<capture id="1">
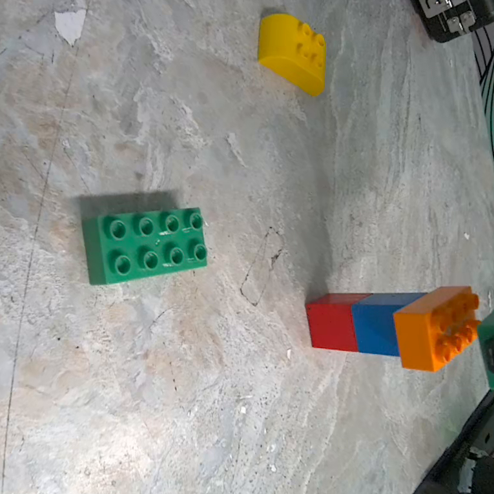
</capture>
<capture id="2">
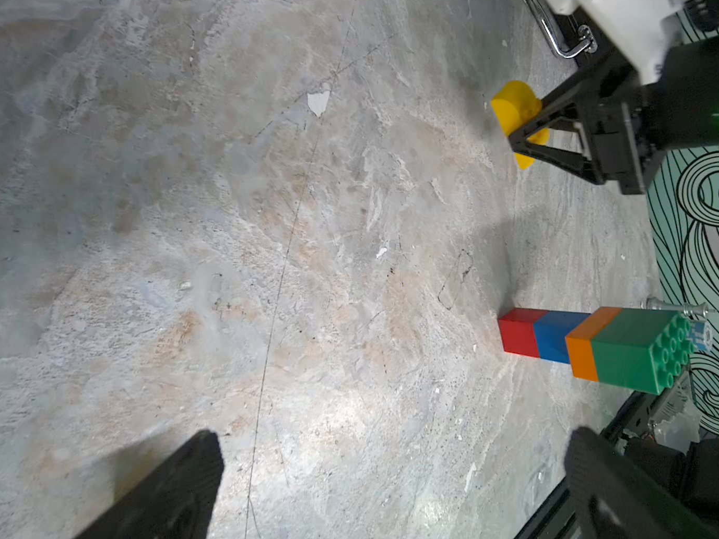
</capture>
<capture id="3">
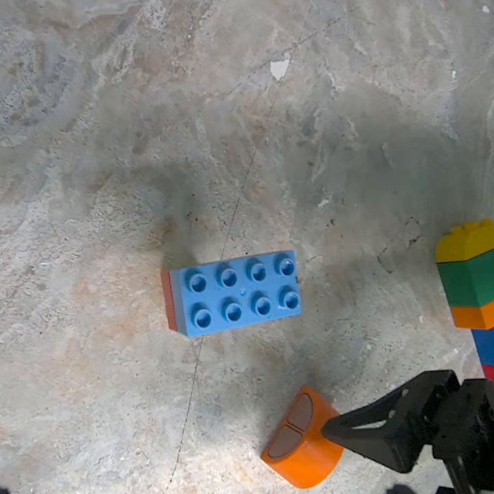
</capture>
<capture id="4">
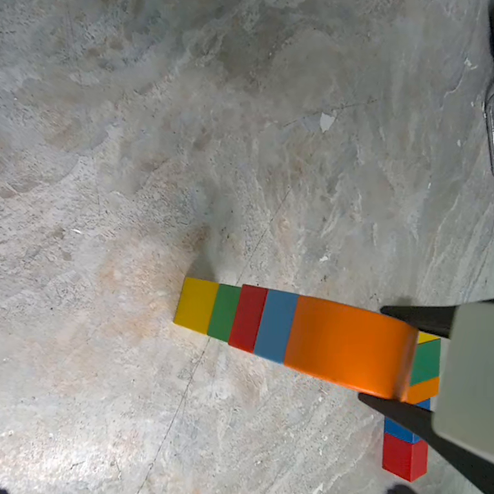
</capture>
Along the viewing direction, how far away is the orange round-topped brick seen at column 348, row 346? 18.7 centimeters
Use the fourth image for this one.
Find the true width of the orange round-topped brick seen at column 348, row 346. 3.2 centimeters
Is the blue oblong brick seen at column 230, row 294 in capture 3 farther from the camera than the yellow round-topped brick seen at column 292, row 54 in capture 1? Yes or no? no
